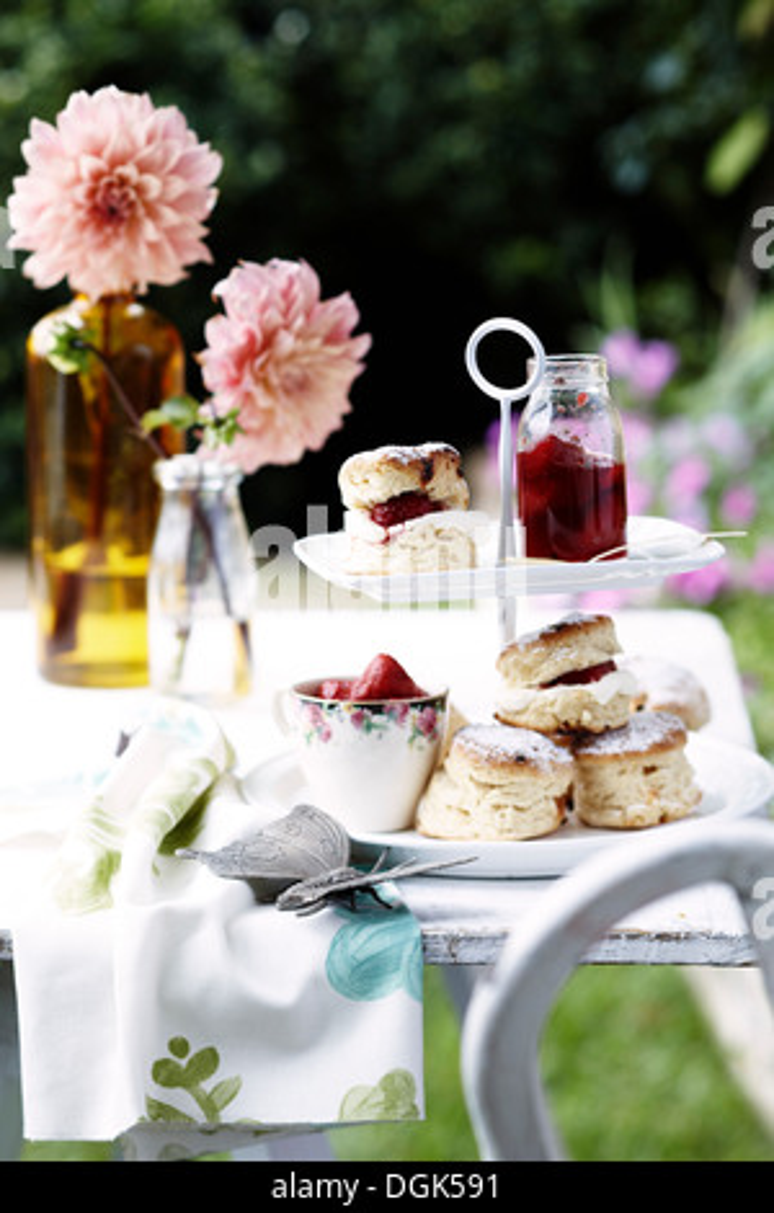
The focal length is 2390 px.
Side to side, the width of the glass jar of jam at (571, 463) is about 4.8 cm.
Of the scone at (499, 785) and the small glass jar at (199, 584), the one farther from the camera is the small glass jar.
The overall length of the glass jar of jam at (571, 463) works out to 9.0 cm.
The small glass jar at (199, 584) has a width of 6.0 cm.
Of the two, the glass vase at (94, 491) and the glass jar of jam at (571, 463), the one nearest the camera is the glass jar of jam.
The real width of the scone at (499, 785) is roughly 6.5 cm.
